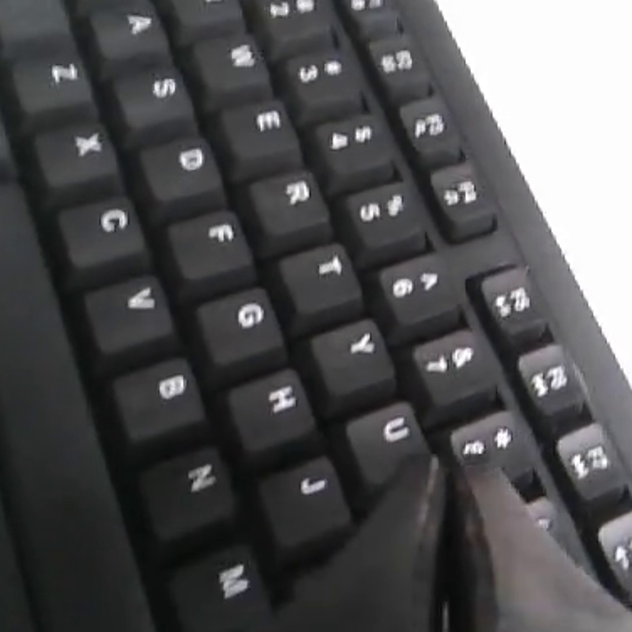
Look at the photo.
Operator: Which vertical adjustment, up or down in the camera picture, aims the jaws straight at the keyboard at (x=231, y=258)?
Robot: Up
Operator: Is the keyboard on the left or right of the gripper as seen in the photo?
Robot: Left
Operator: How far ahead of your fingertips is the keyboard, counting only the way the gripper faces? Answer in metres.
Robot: 0.07m
